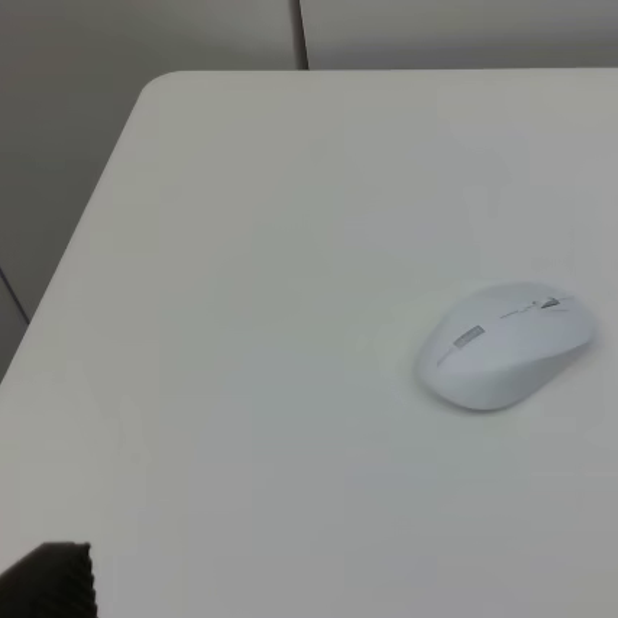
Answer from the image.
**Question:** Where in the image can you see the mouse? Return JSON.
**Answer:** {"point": [508, 343]}

